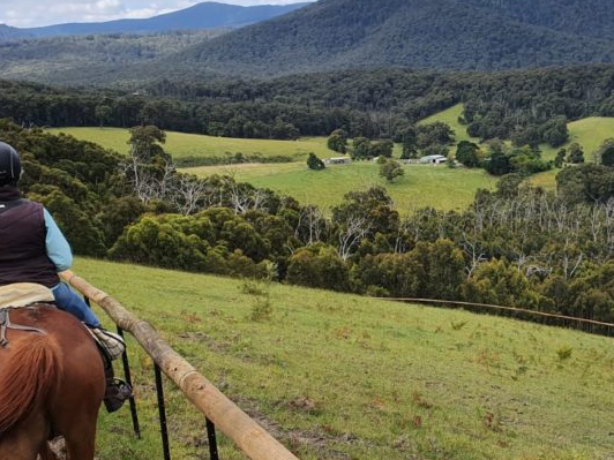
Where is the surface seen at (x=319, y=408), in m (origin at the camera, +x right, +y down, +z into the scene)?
(0.21, 2.77, 9.86)

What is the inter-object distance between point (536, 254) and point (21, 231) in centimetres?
6874

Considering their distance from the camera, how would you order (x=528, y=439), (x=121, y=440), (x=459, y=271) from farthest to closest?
(x=459, y=271), (x=528, y=439), (x=121, y=440)

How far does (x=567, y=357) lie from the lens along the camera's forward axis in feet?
63.4

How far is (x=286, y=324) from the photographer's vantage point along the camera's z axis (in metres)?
18.1

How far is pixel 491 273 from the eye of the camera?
47574 mm

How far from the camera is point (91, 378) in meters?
4.73

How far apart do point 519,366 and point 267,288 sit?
1067cm

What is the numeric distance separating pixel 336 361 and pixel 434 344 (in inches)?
235

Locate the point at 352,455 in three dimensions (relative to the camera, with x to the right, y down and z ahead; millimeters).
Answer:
(594, 2879, 8051)

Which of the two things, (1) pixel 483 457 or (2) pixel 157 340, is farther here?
(1) pixel 483 457

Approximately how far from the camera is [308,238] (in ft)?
183

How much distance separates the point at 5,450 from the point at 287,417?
535 centimetres

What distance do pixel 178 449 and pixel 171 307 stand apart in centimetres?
1110

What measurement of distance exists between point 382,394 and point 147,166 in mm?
53929

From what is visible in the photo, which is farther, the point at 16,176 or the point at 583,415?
the point at 583,415

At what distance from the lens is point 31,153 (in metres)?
48.2

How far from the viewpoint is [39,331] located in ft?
15.5

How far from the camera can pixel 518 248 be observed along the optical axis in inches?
2711

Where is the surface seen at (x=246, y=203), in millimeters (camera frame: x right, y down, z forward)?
(-5372, -2373, 59901)

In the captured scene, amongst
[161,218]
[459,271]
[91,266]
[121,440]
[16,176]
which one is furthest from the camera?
[459,271]

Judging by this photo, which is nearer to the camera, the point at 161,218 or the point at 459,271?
the point at 161,218

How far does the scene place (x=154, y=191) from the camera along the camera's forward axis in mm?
58025
